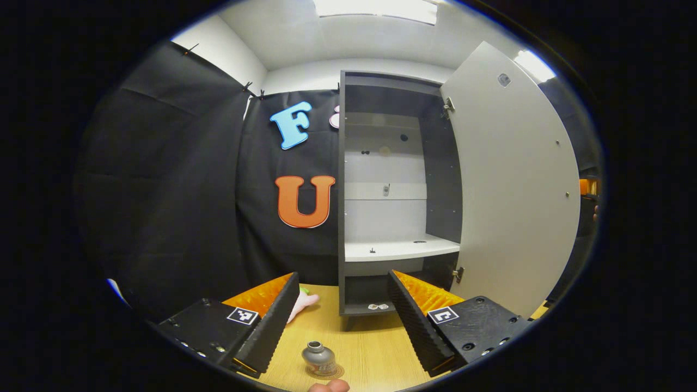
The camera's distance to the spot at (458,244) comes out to 41 cm.
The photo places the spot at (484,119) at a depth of 28 cm.
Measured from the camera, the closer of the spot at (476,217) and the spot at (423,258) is the spot at (476,217).
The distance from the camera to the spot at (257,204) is 79 cm.
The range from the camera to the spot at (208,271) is 55 cm.
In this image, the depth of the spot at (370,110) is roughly 64 cm.
